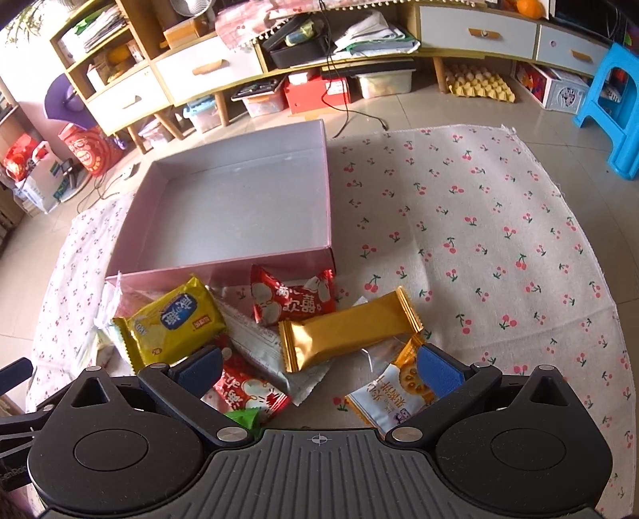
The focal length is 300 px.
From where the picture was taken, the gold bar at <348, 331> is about 22 cm away.
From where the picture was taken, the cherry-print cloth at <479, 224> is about 27 cm away.
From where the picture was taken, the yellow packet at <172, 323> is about 21 cm away.
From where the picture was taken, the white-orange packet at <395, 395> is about 20 cm away.
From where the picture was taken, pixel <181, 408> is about 6 cm away.
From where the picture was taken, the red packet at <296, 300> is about 24 cm away.
